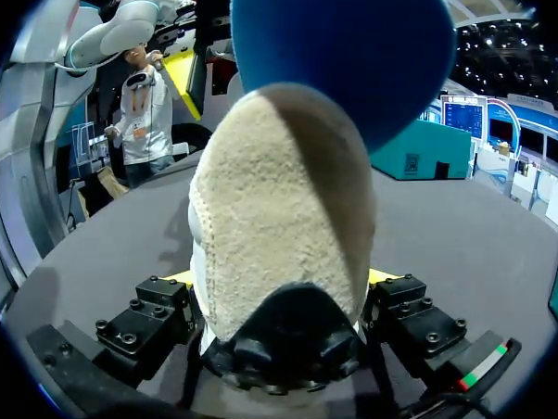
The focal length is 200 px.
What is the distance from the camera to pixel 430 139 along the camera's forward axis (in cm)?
32.7

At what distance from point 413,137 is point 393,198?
0.563 ft

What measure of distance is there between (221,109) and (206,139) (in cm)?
43.6

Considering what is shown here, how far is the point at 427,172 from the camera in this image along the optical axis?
36.1cm

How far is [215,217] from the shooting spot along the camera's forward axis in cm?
5.0

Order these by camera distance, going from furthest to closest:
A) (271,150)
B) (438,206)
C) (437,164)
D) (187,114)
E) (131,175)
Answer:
1. (187,114)
2. (131,175)
3. (437,164)
4. (438,206)
5. (271,150)

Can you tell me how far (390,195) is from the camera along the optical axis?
299 mm

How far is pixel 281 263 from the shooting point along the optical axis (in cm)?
5.0

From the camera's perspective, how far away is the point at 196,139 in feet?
7.60

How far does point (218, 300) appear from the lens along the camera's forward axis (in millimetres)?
52

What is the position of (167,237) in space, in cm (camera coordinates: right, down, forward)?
(-13.1, 3.5, 20.3)

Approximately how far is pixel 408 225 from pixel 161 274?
27.6cm

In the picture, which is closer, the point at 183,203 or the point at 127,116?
the point at 183,203

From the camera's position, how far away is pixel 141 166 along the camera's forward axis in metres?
1.10

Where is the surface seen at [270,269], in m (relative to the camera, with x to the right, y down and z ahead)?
(-0.002, 0.016, 0.050)

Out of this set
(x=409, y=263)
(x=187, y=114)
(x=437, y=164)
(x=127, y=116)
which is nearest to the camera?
(x=409, y=263)

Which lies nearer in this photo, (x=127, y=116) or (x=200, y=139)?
(x=127, y=116)

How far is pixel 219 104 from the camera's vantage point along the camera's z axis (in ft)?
7.22

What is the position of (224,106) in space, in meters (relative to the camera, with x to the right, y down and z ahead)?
(-0.705, -1.321, 2.216)

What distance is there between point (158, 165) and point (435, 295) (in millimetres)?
1478

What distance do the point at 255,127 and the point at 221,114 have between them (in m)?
2.62

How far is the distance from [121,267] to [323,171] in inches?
8.33
